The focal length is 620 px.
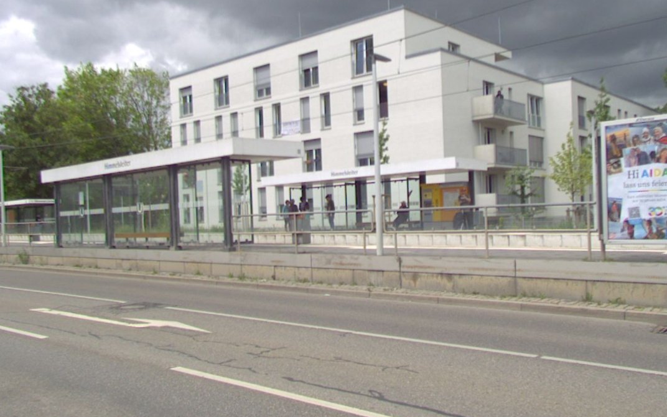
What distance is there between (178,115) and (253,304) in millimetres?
46584

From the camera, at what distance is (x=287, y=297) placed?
11.6m

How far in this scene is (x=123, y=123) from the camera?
235ft

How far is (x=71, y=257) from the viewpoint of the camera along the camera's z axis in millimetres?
21069

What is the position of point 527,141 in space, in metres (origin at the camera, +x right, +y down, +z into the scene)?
(14.30, -4.80, 45.65)

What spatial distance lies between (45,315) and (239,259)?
5.98 meters

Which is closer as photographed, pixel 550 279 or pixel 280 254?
pixel 550 279

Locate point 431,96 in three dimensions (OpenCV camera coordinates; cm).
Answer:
(589, -652, 3737)

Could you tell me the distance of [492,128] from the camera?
41957 millimetres

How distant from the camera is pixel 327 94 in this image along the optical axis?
43.3 m

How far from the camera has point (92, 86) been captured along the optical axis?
6202cm

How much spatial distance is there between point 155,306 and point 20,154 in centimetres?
5068

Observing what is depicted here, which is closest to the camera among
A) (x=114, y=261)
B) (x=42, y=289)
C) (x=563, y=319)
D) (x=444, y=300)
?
(x=563, y=319)

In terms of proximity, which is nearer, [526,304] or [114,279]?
[526,304]

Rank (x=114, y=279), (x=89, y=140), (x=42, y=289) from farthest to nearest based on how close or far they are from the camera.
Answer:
1. (x=89, y=140)
2. (x=114, y=279)
3. (x=42, y=289)

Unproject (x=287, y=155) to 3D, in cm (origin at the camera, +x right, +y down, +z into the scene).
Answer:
(-126, -142, 1726)

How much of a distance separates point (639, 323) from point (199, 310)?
6.57 metres

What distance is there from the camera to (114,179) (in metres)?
19.5

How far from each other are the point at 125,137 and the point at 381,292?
55.7 m

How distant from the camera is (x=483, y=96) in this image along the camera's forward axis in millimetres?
38974

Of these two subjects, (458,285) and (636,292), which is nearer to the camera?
(636,292)

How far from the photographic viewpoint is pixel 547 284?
10.2 meters

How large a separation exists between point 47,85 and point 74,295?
50347 mm
